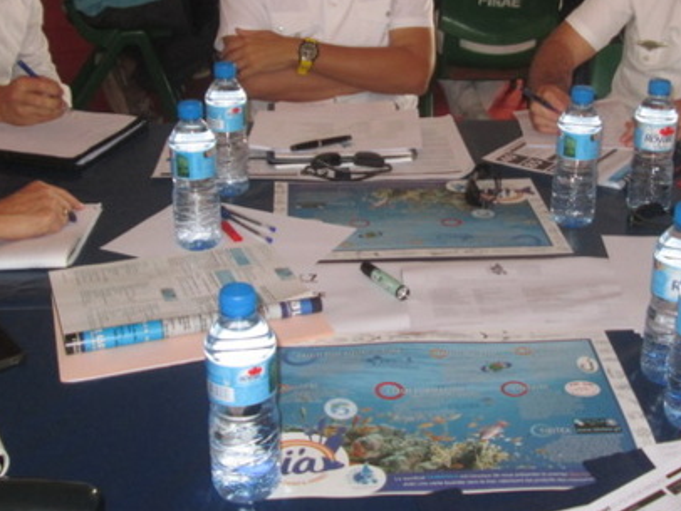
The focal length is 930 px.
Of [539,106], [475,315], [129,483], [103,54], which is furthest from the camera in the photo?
[103,54]

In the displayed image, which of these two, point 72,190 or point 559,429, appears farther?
point 72,190

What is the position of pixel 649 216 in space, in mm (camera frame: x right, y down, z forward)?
(584, -72, 1718)

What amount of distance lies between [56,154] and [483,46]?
2157mm

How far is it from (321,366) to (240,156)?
74 cm

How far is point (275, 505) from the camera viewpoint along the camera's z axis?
42.7 inches

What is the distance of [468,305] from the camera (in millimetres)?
1439

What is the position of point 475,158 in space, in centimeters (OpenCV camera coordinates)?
(30, -22, 203)

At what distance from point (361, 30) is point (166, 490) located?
1.80m

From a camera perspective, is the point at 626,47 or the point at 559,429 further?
the point at 626,47

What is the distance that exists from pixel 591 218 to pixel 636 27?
40.3 inches

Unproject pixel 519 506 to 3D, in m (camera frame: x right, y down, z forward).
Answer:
(0.20, 0.28, 1.06)

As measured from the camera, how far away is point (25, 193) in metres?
1.69

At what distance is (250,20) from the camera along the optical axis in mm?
2595

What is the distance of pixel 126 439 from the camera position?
1.20 m

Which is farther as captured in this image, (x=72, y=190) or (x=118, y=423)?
(x=72, y=190)

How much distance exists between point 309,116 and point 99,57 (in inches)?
95.5

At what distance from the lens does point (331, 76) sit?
2.42 m

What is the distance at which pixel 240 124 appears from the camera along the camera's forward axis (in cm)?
191

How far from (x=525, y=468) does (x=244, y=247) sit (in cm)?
68

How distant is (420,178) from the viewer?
1920mm

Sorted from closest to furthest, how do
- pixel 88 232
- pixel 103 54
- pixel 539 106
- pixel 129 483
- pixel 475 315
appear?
pixel 129 483 < pixel 475 315 < pixel 88 232 < pixel 539 106 < pixel 103 54

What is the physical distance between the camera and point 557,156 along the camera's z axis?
1.87m
